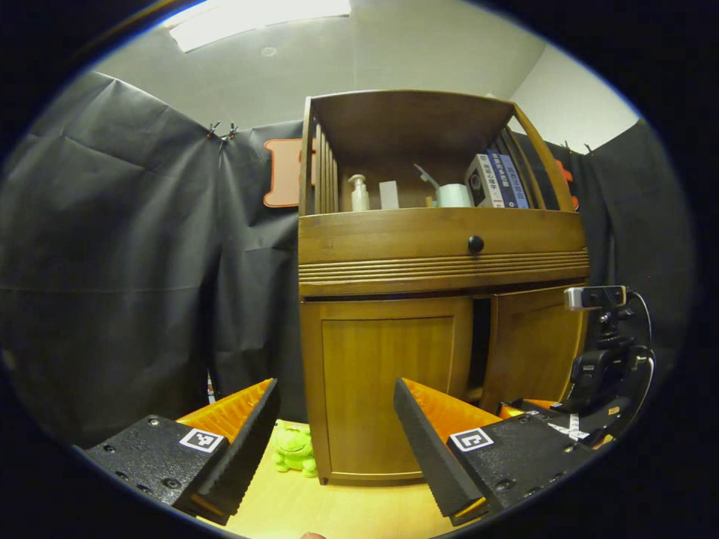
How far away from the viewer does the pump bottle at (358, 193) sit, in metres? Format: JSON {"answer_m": 0.601}
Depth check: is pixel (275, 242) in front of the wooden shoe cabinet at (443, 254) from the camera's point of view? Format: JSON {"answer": false}
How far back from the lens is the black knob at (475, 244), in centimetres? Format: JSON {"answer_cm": 31.9}
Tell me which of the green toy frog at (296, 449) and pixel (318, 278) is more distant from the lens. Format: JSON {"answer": "green toy frog at (296, 449)"}
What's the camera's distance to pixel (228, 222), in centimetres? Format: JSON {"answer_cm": 68.9}
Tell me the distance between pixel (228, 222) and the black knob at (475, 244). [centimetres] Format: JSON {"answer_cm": 71.7}
